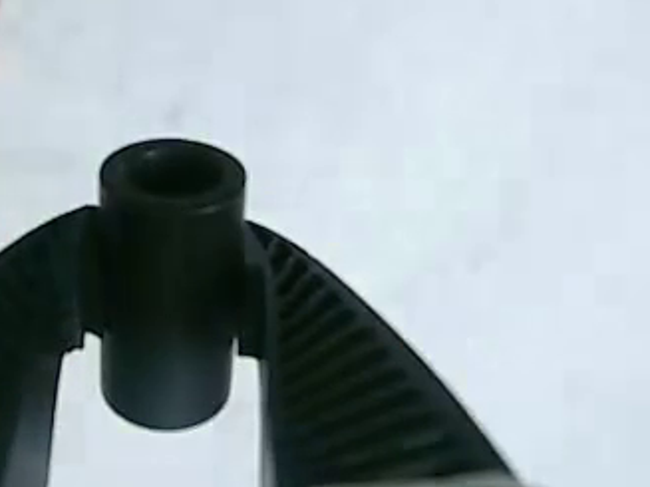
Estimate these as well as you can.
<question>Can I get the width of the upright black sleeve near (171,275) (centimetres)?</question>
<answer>2.1 cm</answer>
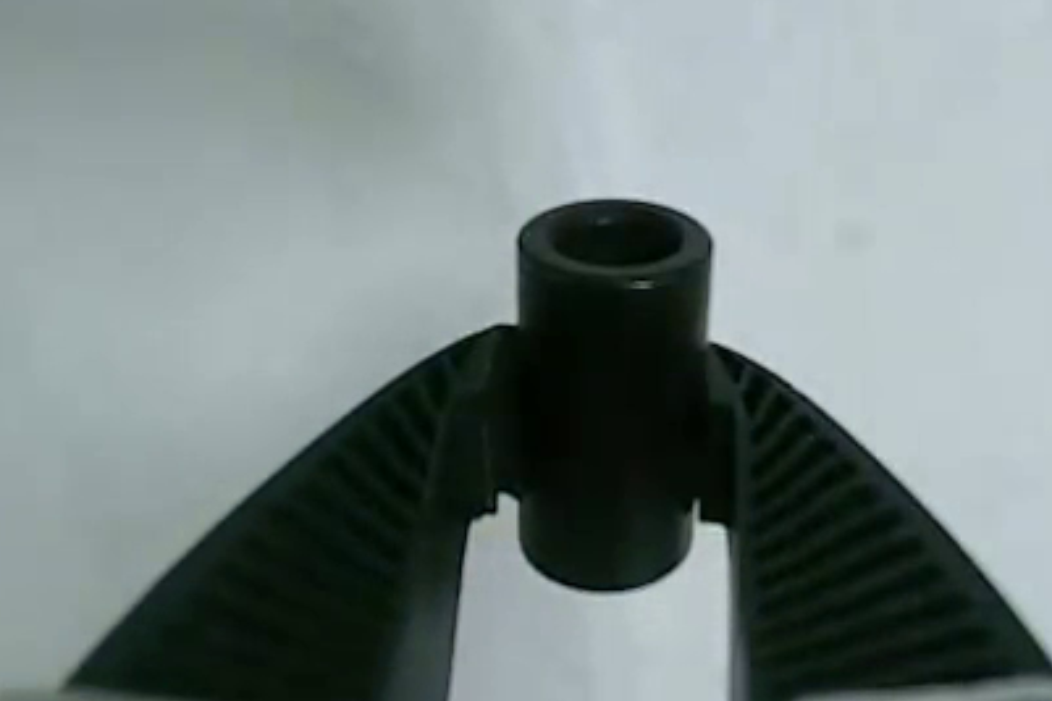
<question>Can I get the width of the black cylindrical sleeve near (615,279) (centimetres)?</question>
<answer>2.0 cm</answer>
